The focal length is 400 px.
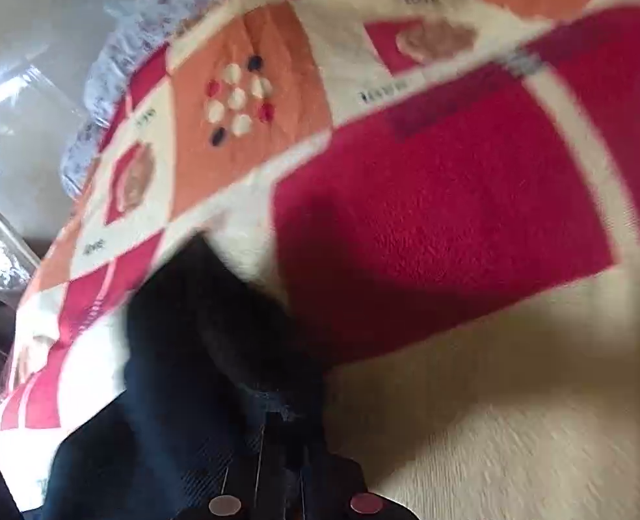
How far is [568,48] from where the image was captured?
120mm

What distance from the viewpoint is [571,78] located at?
0.116 meters

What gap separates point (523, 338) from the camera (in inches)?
4.57

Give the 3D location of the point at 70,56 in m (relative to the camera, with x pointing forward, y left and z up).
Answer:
(0.963, 0.744, 0.681)

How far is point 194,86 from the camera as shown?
588 millimetres

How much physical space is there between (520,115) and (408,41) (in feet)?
1.331

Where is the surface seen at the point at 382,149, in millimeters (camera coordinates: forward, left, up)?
(159, -26, 46)

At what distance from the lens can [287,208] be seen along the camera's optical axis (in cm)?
18.2

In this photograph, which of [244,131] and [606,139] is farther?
[244,131]

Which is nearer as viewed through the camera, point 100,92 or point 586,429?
point 586,429

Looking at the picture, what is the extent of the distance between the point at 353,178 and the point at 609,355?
117 millimetres

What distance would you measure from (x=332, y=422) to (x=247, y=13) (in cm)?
62.3

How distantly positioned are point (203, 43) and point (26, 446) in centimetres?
64.6

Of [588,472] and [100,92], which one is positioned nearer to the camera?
[588,472]

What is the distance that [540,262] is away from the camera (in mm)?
117

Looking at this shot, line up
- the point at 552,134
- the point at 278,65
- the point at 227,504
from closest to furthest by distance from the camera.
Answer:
the point at 227,504 < the point at 552,134 < the point at 278,65

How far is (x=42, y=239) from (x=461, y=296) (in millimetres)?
1786

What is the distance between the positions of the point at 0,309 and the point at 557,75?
2.086 meters

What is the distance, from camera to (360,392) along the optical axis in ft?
0.471

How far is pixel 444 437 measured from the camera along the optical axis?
0.393 ft

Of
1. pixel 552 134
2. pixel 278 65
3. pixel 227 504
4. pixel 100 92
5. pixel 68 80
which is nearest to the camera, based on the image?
pixel 227 504

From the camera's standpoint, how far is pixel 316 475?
0.084 meters

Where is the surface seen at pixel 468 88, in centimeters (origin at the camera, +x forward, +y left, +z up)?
(14.4, -6.0, 7.1)
